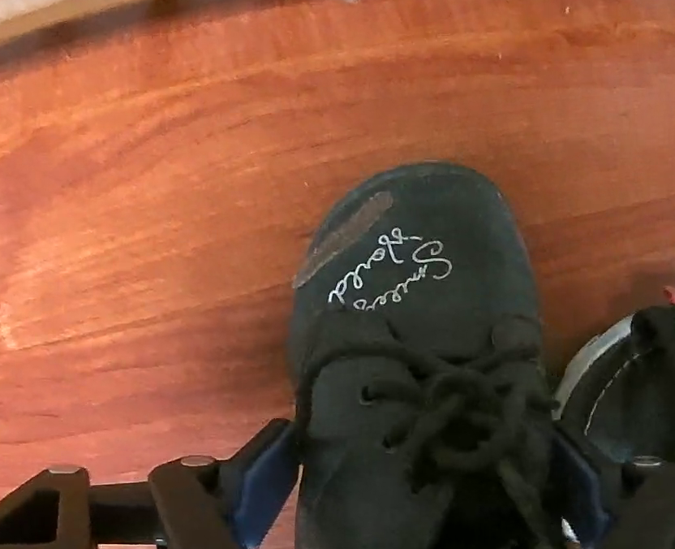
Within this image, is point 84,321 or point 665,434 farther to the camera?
point 84,321

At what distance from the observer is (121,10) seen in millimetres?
269

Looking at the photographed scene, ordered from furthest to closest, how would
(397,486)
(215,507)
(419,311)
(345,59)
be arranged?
(345,59), (419,311), (397,486), (215,507)

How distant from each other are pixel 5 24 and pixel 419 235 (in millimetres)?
186

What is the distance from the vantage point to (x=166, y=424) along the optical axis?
19.7cm

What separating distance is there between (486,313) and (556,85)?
16.1cm

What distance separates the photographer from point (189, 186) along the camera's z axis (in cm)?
23.1

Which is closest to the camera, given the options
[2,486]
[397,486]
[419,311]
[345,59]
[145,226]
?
[397,486]

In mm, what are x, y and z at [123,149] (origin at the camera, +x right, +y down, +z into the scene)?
(-89, -51, 238)

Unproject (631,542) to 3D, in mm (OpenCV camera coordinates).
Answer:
(38, 36, 67)

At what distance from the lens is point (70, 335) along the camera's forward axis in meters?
0.208

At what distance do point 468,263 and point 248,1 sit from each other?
19.2 centimetres

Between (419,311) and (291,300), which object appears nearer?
(419,311)

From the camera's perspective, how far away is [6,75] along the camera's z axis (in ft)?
0.836

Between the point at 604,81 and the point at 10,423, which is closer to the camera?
the point at 10,423

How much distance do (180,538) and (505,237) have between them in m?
0.114

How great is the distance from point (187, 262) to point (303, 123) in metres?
0.073

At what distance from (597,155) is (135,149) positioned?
0.194 m

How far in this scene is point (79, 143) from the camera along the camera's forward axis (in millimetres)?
239

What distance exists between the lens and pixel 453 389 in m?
0.123

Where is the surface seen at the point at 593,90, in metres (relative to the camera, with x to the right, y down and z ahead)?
(0.115, -0.085, 0.252)

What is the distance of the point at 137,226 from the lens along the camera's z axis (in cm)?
22.4

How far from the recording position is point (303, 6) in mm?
268
